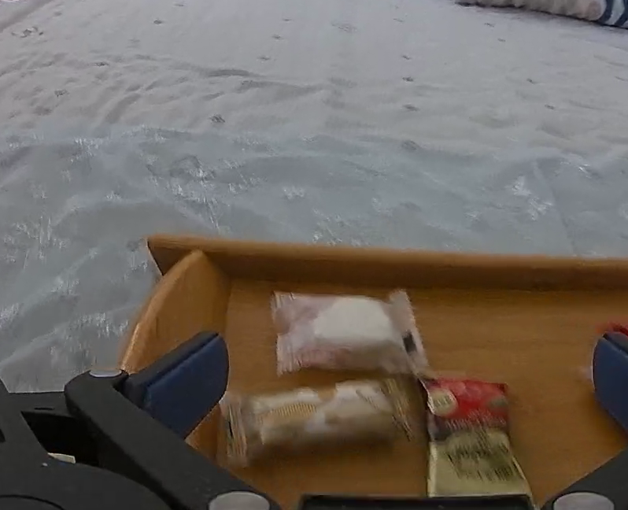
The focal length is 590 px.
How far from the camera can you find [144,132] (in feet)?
1.393

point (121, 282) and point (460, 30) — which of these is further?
point (460, 30)

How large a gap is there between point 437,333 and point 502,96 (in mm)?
384

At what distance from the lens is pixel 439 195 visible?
39.1 centimetres

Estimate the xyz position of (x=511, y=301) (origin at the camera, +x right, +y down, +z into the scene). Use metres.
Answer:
(0.103, 0.026, 0.298)

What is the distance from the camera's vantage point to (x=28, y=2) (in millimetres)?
686

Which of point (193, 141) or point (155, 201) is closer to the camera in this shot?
point (155, 201)

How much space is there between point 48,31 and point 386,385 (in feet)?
1.974

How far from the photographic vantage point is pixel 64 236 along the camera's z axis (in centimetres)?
30.4

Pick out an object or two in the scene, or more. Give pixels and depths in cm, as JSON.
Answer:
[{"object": "grey bed", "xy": [260, 108], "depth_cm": 48.3}]

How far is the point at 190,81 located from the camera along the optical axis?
516 millimetres

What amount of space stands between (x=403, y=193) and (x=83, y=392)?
317 millimetres

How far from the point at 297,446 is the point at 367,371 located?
1.98 inches

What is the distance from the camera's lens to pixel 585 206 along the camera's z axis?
38.7 centimetres

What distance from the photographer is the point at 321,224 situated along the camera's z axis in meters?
0.350

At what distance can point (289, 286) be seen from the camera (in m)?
0.293

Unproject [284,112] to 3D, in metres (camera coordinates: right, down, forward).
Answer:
(-0.026, -0.118, 0.480)

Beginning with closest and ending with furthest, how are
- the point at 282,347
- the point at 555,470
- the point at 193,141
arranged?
1. the point at 555,470
2. the point at 282,347
3. the point at 193,141
